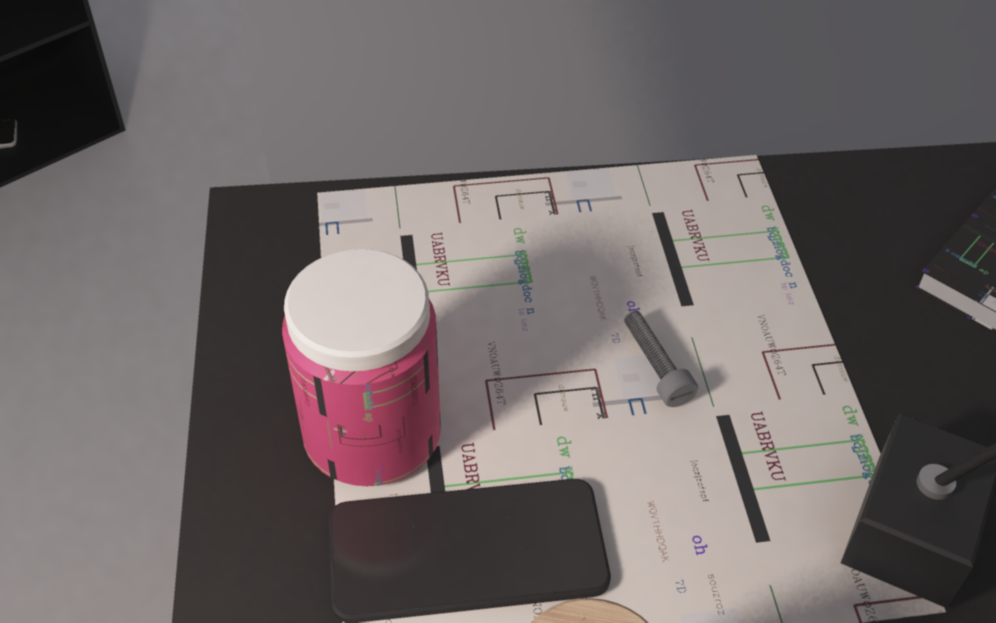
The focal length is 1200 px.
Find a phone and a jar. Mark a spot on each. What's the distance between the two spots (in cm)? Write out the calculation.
Phone: at (466, 550), depth ≈ 64.9 cm
Jar: at (363, 366), depth ≈ 60.1 cm
Gap across the image ≈ 11.3 cm
Depth gap = 64.9 − 60.1 = 4.8 cm
Straight-line distance = √(gap across the image² + depth gap²) = √(11.3² + 4.8²) = 12.3 cm
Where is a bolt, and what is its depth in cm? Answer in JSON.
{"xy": [671, 378], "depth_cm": 71.1}
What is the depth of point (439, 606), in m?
0.628
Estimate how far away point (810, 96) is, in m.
1.312
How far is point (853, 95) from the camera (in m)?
1.317
